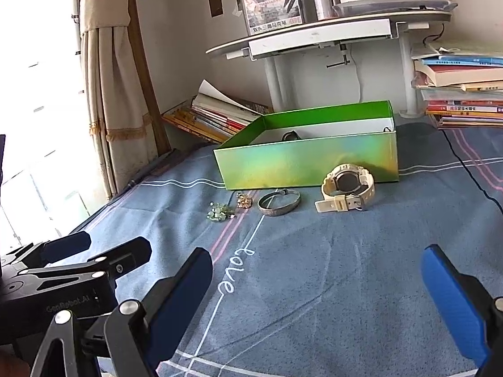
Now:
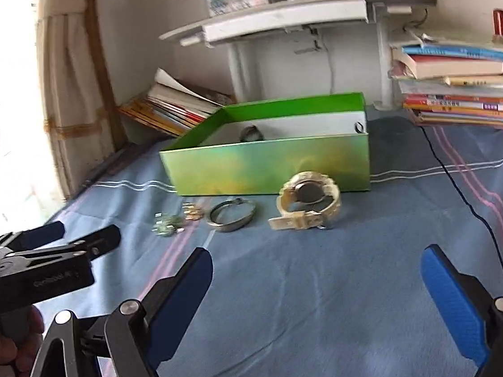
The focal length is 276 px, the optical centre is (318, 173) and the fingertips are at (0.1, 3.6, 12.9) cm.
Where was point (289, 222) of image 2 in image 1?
[331, 204]
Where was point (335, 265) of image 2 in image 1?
[372, 237]
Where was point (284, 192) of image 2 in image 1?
[326, 182]
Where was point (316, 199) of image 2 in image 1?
[354, 188]
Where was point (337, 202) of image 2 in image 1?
[371, 188]
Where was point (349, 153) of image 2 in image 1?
[381, 150]
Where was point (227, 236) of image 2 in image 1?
[277, 219]
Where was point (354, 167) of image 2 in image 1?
[385, 162]
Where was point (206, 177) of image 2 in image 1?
[254, 172]
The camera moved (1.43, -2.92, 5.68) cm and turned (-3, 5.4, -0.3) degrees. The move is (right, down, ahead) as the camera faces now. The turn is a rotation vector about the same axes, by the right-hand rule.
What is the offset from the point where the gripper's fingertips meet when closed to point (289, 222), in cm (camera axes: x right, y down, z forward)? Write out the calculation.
Match in image 1: (331, 204)
Lens distortion: small
Corrected for the turn = (331, 204) rotated by (3, -5.4, 0.3) degrees = (305, 189)
Disparity in y = 189 - 222 = -33 px
Pixels from centre = 189 - 173 = 16 px
Depth = (focal length * move down - pixels from centre * move ahead) / disparity = (276 * (-2.92) - 16 * 5.68) / (-33) = (-805.92 - 90.88) / (-33) = -896.8 / (-33) = 27.2 cm
Right of the camera = (x - centre x) * depth / focal length = (289 - 318) * 27.2 / 276 = -2.9 cm
Down from the camera = (y - centre y) * depth / focal length = (222 - 173) * 27.2 / 276 = 4.8 cm
From the fingertips = (right, down, depth) - fingertips = (-2.9, 4.8, 27.2) - (0.1, 3.6, 12.9) = (-3.0, 1.2, 14.3) cm
Between the fingers? no
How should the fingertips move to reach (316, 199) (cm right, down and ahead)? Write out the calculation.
Match in image 1: (354, 188)
Lens distortion: small
Corrected for the turn = (354, 188) rotated by (3, -5.4, 0.3) degrees = (328, 174)
Disparity in y = 174 - 199 = -25 px
Pixels from centre = 174 - 173 = 1 px
Depth = (focal length * move down - pixels from centre * move ahead) / disparity = (276 * (-2.92) - 1 * 5.68) / (-25) = (-805.92 - 5.68) / (-25) = -811.6 / (-25) = 32.5 cm
Right of the camera = (x - centre x) * depth / focal length = (316 - 318) * 32.5 / 276 = -0.2 cm
Down from the camera = (y - centre y) * depth / focal length = (199 - 173) * 32.5 / 276 = 3.1 cm
From the fingertips = (right, down, depth) - fingertips = (-0.2, 3.1, 32.5) - (0.1, 3.6, 12.9) = (-0.3, -0.5, 19.6) cm
Between the fingers? no
